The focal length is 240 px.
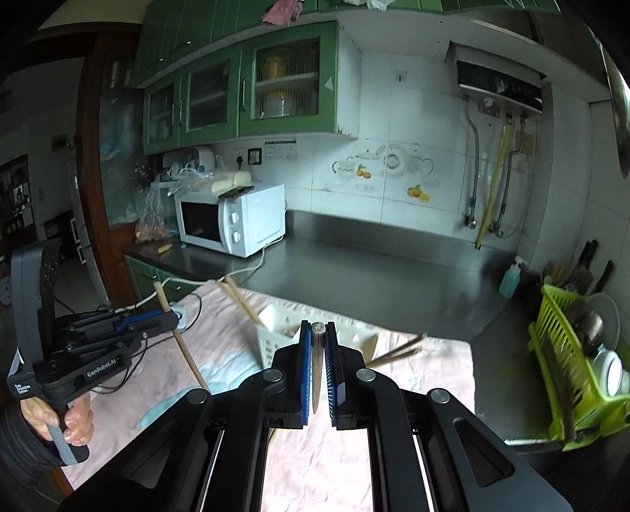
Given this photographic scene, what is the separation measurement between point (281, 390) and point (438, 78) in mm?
1100

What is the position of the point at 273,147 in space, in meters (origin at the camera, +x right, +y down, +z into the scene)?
(-0.193, -0.577, 1.055)

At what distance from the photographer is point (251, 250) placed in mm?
928

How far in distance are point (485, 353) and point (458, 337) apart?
93 mm

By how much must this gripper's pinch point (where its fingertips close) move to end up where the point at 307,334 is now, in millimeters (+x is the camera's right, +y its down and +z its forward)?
(-4, -6, -18)

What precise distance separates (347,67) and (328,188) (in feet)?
1.802

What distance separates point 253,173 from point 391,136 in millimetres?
701

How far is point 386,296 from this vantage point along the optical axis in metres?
0.733

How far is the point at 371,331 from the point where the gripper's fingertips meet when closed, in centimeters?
26.0

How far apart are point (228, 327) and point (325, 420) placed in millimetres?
328

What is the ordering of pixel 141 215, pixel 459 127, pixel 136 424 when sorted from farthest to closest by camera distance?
1. pixel 141 215
2. pixel 459 127
3. pixel 136 424

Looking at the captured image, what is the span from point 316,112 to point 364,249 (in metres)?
0.620

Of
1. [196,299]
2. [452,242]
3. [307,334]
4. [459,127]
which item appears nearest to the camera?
[307,334]

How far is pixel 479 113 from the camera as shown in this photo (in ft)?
2.112

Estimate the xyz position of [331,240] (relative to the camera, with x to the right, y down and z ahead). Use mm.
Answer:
(81, -129, 1128)

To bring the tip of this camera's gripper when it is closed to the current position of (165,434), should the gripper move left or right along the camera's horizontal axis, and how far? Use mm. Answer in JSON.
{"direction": "left", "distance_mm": 45}

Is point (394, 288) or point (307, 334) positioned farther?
point (394, 288)

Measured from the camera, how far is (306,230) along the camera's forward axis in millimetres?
1158

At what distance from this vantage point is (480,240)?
0.849 meters

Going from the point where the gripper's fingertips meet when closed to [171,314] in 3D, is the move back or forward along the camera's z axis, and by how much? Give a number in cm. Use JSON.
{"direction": "forward", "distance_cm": 6.6}

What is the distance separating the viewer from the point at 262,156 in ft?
3.588

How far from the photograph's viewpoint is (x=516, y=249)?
786 mm

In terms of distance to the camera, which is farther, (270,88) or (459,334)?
(270,88)

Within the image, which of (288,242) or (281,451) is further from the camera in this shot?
(288,242)

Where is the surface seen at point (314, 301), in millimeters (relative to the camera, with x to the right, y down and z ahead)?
(0, 96, 700)

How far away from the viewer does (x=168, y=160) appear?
1.128 m

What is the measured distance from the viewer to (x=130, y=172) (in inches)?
41.89
